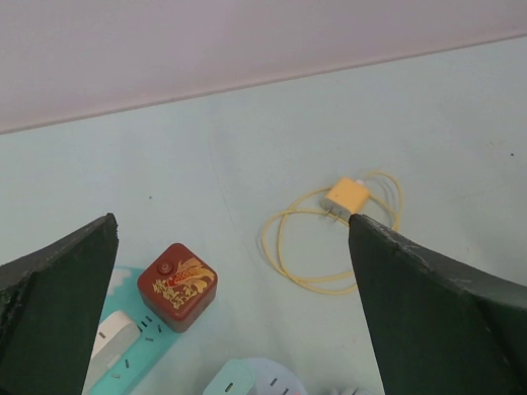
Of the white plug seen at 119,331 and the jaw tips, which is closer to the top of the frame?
the jaw tips
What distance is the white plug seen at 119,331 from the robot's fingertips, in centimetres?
23.1
